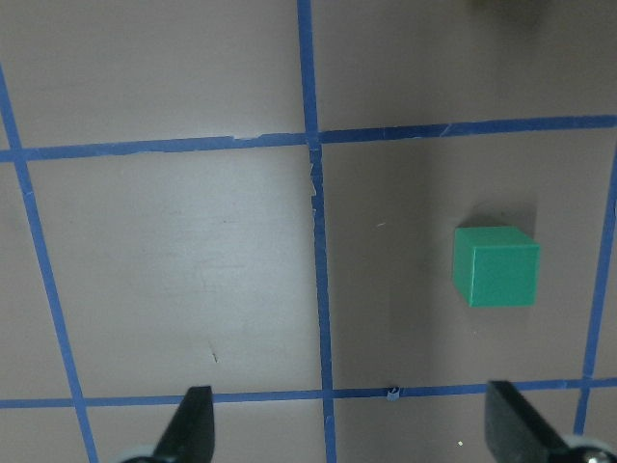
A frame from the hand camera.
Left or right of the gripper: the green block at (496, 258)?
From what I can see, right.
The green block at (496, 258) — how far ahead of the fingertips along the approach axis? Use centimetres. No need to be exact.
Roughly 17 centimetres.
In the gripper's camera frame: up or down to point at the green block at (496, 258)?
Direction: up.
